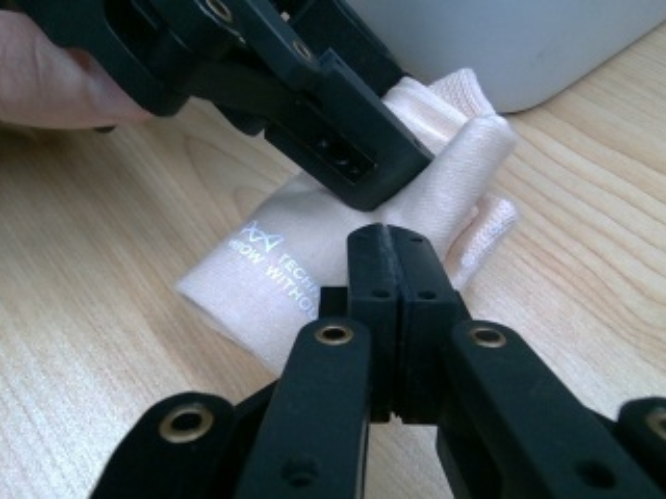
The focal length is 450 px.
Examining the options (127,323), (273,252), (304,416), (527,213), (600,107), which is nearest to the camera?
(304,416)

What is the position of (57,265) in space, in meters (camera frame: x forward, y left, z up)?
(0.130, 0.078, -0.004)

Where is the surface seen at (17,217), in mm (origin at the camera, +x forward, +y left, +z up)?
(140, 96, 10)

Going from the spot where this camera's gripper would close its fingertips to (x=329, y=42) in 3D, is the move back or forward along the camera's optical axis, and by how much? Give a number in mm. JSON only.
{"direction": "forward", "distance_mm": 26}

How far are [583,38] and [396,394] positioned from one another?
139mm

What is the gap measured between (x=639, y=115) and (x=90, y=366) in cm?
20.4

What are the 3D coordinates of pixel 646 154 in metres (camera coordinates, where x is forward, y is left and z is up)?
(0.158, -0.112, 0.034)

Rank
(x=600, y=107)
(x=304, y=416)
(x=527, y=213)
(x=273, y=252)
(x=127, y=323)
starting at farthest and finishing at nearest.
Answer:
(x=600, y=107) → (x=527, y=213) → (x=127, y=323) → (x=273, y=252) → (x=304, y=416)

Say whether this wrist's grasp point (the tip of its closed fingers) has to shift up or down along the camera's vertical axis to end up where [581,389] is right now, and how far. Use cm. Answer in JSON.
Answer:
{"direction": "down", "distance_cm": 2.9}

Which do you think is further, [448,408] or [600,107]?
[600,107]

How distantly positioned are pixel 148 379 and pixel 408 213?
7.5cm

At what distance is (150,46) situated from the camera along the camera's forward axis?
6.9cm

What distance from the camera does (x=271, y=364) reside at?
9.4 centimetres

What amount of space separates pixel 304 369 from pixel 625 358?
0.10m

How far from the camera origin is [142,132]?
0.16 metres

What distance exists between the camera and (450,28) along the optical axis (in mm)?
148

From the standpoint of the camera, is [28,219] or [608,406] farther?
[28,219]

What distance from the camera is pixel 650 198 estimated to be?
5.77 inches

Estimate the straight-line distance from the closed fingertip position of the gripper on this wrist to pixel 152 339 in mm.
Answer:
62

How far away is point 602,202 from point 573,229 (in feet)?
0.06

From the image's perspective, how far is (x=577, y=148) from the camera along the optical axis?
6.25 inches

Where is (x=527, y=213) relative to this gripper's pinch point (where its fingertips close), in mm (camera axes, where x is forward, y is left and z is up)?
(30, -50, 18)

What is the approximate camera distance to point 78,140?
15.8 cm

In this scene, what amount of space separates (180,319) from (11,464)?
4.7cm

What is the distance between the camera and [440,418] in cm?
7.4

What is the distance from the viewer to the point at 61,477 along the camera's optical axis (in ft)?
0.33
